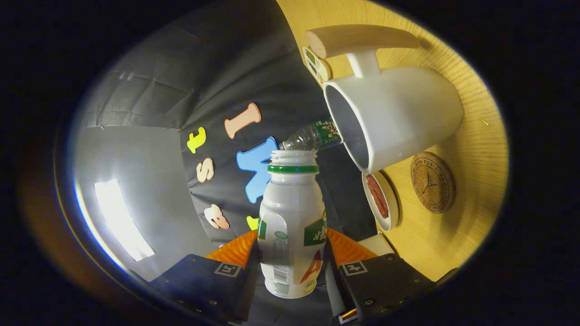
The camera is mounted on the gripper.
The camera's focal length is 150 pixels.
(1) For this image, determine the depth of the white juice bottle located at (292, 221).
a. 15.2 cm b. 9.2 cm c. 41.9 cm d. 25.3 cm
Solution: b. 9.2 cm
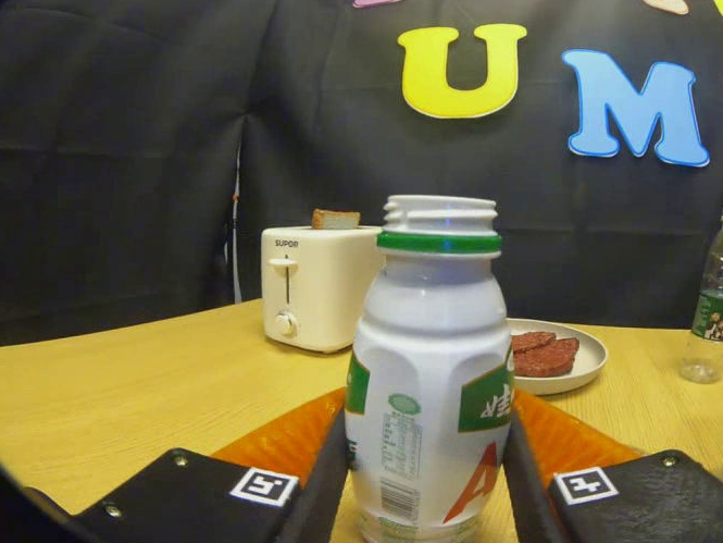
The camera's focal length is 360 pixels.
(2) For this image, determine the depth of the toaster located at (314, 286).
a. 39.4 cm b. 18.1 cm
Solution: a. 39.4 cm
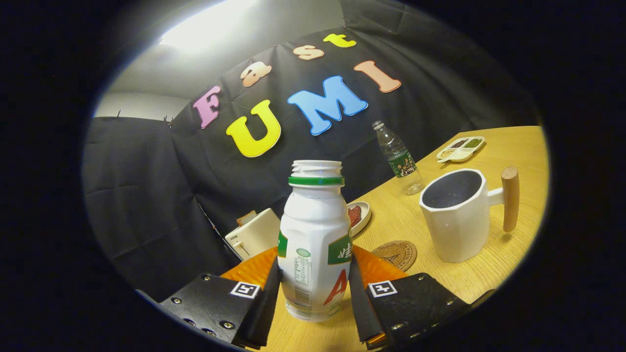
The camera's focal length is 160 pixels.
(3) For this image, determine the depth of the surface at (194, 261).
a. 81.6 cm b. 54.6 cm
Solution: b. 54.6 cm
